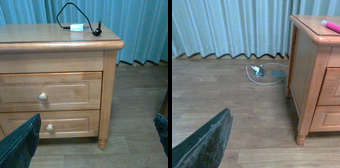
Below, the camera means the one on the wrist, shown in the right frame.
tool tip to the pink marker located at (333, 27), distance please Answer: 38.7 centimetres
